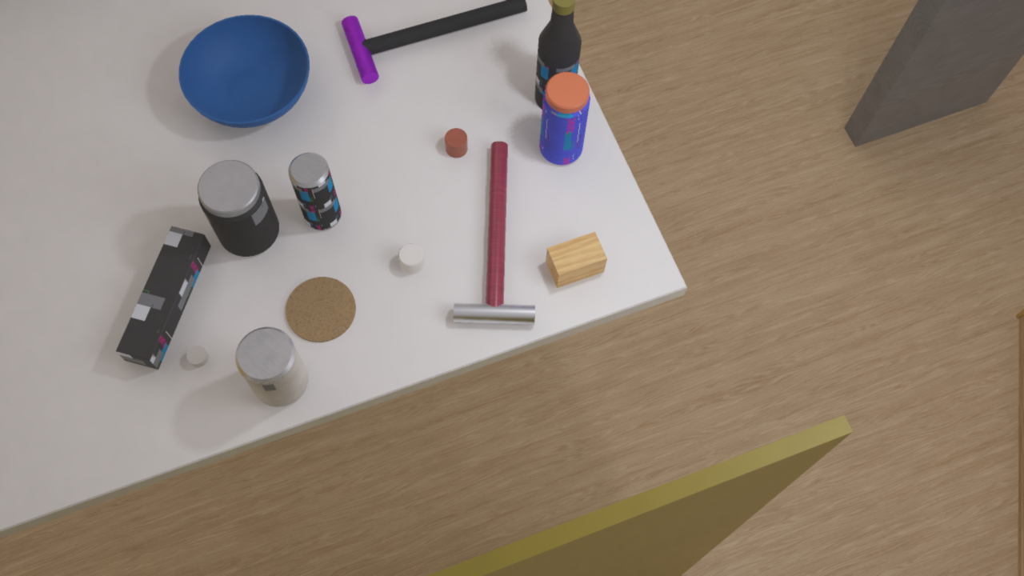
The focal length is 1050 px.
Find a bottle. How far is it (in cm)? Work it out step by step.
Location: (557, 46)
Endpoints: (538, 53), (579, 56)
Span in pixels = √((579 - 538)² + (56 - 53)²) = 41 px
Real span ≈ 5.7 cm
Depth = focal length · real span / span in pixels = 1050 · 5.7 / 41 = 146.0 cm
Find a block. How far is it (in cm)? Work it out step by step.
Location: (576, 259)
Endpoints: (549, 268), (603, 250)
Span in pixels = √((603 - 549)² + (268 - 250)²) = 57 px
Real span ≈ 7.9 cm
Depth = focal length · real span / span in pixels = 1050 · 7.9 / 57 = 145.5 cm
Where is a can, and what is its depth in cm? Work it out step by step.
Location: (315, 190)
Endpoints: (297, 197), (334, 185)
Span in pixels = √((334 - 297)² + (197 - 185)²) = 39 px
Real span ≈ 5.2 cm
Depth = focal length · real span / span in pixels = 1050 · 5.2 / 39 = 140.0 cm
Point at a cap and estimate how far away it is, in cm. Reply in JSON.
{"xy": [198, 356], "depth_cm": 139.8}
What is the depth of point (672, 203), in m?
2.527
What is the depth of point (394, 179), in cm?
152.2
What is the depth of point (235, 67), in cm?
158.5
